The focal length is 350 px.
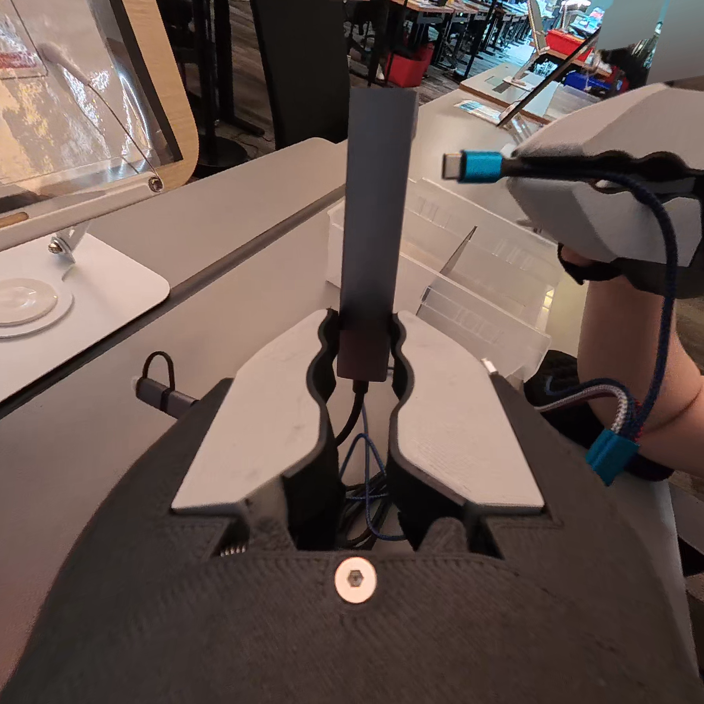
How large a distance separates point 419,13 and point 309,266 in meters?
4.48

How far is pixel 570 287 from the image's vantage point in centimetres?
61.2

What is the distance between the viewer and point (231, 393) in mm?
90

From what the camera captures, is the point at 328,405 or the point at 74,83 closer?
the point at 74,83

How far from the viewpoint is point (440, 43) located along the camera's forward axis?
447.0cm

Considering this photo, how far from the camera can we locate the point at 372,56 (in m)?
3.31

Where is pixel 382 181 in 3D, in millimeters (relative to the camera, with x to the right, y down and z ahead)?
(10, -57, 114)

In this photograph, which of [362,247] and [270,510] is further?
[362,247]

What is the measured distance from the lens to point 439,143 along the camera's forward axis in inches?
39.86

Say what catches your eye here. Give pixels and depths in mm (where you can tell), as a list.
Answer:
- long dark grey hub (376, 211): 118 mm
- clear plastic bin (468, 282)
- plug (474, 166): 110 mm
- grey table (230, 237): 485 mm

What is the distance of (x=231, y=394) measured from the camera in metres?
0.09

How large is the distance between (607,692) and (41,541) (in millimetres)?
325

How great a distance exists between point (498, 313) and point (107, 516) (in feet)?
1.19

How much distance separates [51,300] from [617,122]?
0.45 meters

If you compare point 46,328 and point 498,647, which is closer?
point 498,647

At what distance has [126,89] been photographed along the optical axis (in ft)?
0.87

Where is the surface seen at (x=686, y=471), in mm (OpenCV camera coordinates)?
(339, 120, 343)

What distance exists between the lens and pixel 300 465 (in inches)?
2.83
